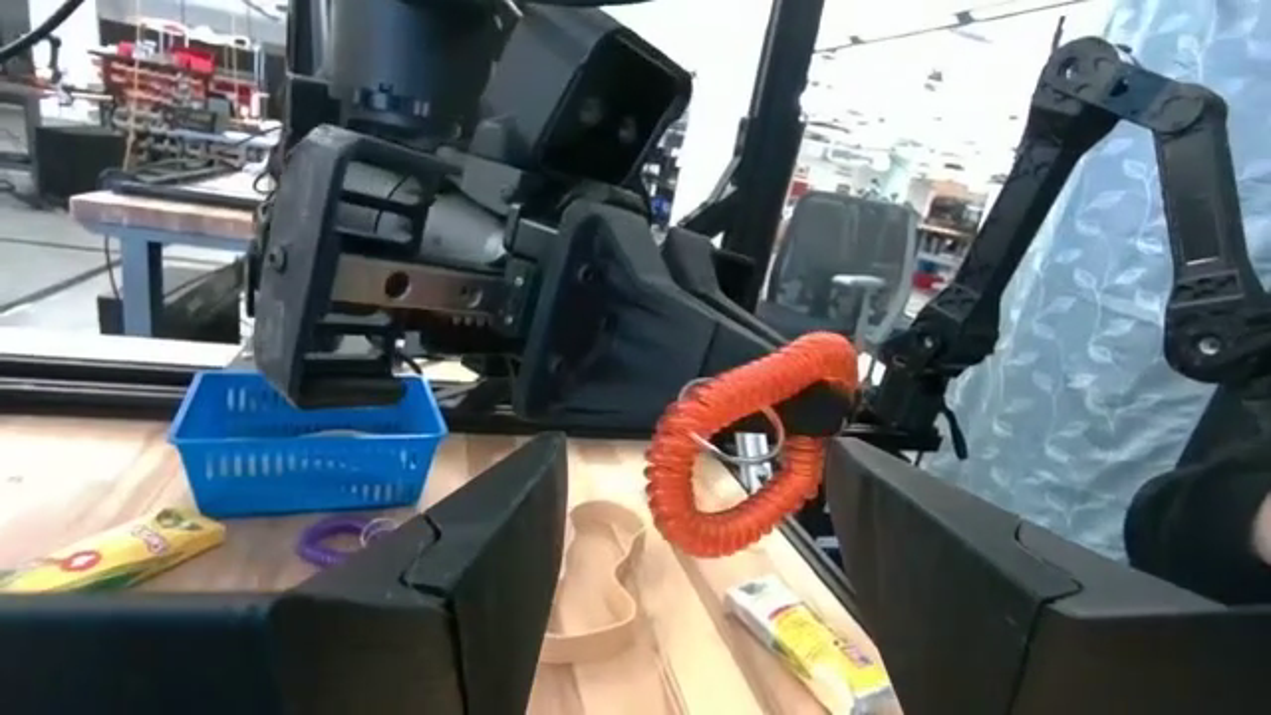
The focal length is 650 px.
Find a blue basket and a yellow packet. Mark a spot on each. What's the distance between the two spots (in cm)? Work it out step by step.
Blue basket: pixel (263, 469), depth ≈ 37.8 cm
Yellow packet: pixel (831, 664), depth ≈ 32.5 cm
Difference across the image ≈ 33.3 cm
Depth difference = 37.8 - 32.5 = 5.3 cm
Total distance = sqrt(difference across the image^2 + depth difference^2) = sqrt(33.3^2 + 5.3^2) = 33.7 cm
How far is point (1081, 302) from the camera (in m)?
1.580
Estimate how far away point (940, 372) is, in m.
0.668
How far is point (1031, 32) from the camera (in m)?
3.203
